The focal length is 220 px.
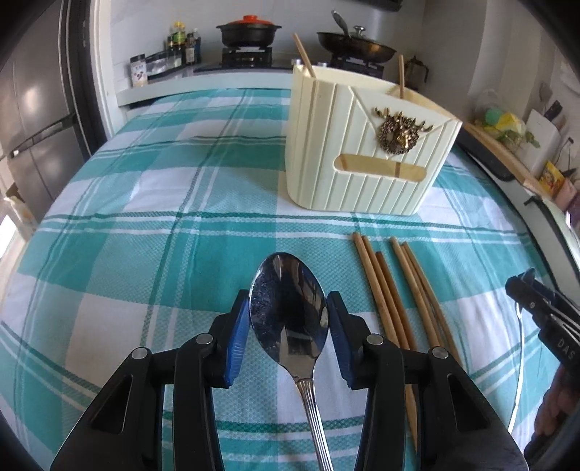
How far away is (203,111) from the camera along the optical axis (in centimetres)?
39.3

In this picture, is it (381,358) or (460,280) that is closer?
(381,358)

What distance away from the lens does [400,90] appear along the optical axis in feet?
0.703

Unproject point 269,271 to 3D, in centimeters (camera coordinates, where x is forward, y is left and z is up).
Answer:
(11.3, 0.9, -1.6)

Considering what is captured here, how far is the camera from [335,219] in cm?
21.3

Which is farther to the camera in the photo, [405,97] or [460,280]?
[405,97]

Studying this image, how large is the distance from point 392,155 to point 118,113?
77.9 centimetres

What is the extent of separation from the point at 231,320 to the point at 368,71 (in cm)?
94.0

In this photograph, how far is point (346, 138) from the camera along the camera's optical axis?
0.521 feet

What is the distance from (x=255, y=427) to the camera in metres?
0.098

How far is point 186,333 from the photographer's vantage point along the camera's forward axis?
0.132 meters

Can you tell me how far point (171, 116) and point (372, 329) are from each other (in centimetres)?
51.0

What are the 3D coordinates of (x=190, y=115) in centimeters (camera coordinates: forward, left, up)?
(37.9, 20.2, 25.7)

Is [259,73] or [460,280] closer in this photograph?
[460,280]

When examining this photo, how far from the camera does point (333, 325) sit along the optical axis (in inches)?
3.91

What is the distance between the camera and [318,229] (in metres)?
0.202

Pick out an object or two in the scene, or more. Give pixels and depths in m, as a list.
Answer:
- cream ribbed utensil holder [362, 155]: 0.172 m
- teal plaid tablecloth [144, 217]: 0.195 m
- large shiny spoon [289, 308]: 0.105 m

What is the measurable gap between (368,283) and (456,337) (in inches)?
3.96
